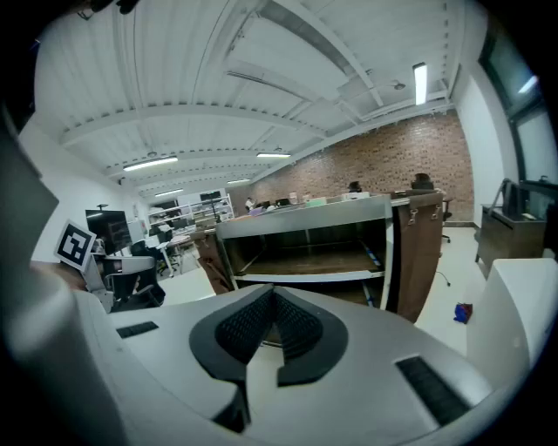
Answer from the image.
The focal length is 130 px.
<question>Guess how far the cart near (305, 219) is from the lens. Give it in meters. Answer in JSON.</question>
<answer>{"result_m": 0.48}</answer>
<question>Which of the two, pixel (377, 125) or pixel (367, 293), is further from the camera? Answer in JSON.</question>
<answer>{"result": "pixel (377, 125)"}</answer>
<question>Could you figure out which of pixel (349, 155) and pixel (254, 155) is farther away? Answer in JSON.</question>
<answer>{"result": "pixel (254, 155)"}</answer>
<question>Guess how far pixel (167, 256) is from the lens. Give it in meters. Answer in JSON.</question>
<answer>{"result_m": 2.82}</answer>
<question>Pixel (275, 232) — depth in meters? Answer in JSON.</question>
<answer>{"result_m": 0.53}</answer>
<question>What distance separates pixel (254, 155) from the cart near (305, 219) in meters? Answer in JSON.</question>
<answer>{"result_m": 4.11}</answer>
<question>How much distance lies between pixel (349, 155) and pixel (275, 232), point to point in meters? Answer in JSON.</question>
<answer>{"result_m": 3.74}</answer>
<question>I want to know how far pixel (218, 288) is from the camera. Give it in meters. Answer in JSON.</question>
<answer>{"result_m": 0.83}</answer>
